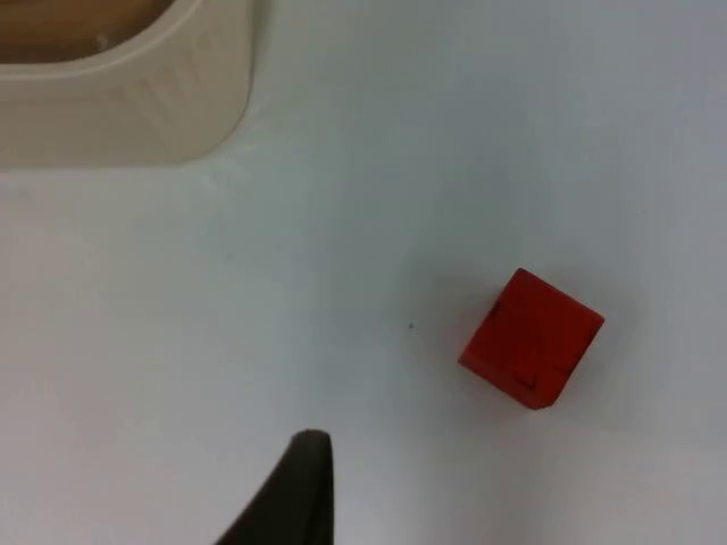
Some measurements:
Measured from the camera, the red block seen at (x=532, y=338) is 336 millimeters away.
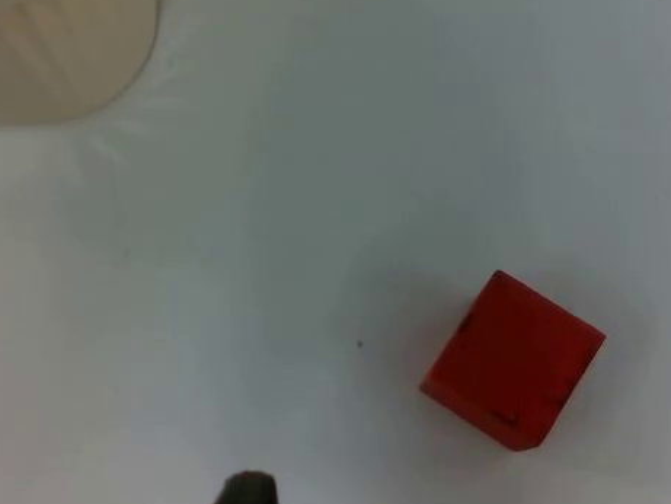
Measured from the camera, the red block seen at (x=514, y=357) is 337 millimeters away.
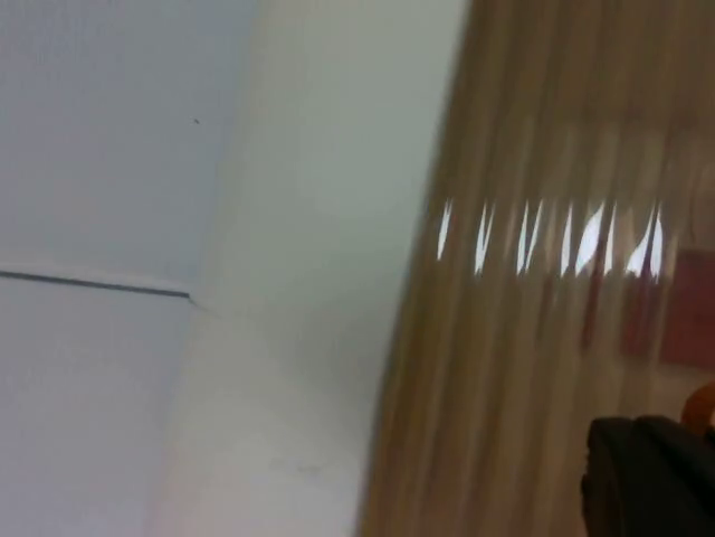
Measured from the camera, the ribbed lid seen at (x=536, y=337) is 369 millimeters away.
